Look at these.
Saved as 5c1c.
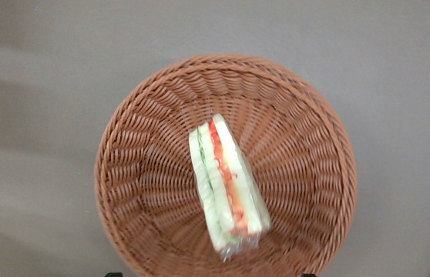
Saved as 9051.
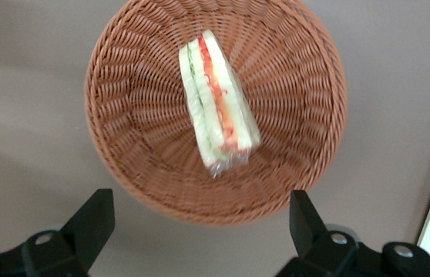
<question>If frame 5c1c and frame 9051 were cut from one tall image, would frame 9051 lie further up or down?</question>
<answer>Down</answer>
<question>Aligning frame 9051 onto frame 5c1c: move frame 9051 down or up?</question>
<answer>Down</answer>
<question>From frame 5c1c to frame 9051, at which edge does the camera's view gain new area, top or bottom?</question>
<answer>Bottom</answer>
